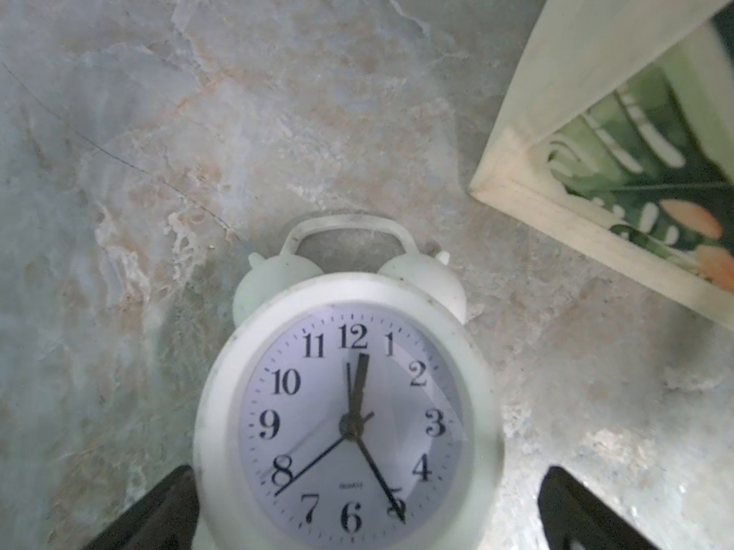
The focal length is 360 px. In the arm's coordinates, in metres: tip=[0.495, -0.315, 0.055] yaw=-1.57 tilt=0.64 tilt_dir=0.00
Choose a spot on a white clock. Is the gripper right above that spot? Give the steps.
White clock: at (350, 424)
Spot straight below the gripper: (369, 473)
Gap right in the image ≈ -0.006 m
Gap up in the image ≈ 0.012 m
Image right, in the arm's axes = (cos(yaw), sin(yaw)) = (cos(-1.57), sin(-1.57)) = (0.001, -1.000)
Image up, in the arm's axes = (-sin(yaw), cos(yaw)) = (1.000, 0.001)
Move = gap right × image right + gap up × image up = -0.006 × (0.001, -1.000) + 0.012 × (1.000, 0.001) = (0.012, 0.006) m
New position = tip + move = (0.495, -0.315) + (0.012, 0.006) = (0.507, -0.309) m
Length of the move = √(0.012² + 0.006²) = 0.013 m
Lined up (within 0.02 m)? 0.013 < 0.02, so yes
